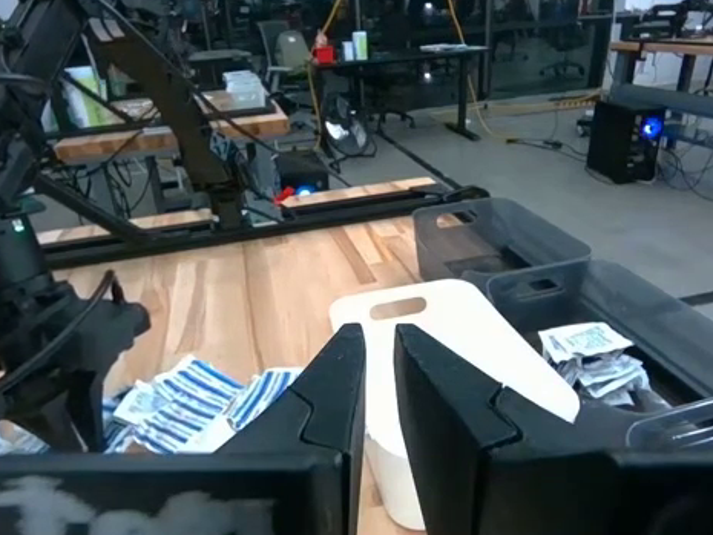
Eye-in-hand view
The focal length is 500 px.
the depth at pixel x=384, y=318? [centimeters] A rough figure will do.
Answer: 47 centimetres
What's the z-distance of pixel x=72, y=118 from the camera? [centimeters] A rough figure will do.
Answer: 175 centimetres
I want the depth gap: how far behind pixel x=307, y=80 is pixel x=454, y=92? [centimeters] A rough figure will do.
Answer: 69 centimetres
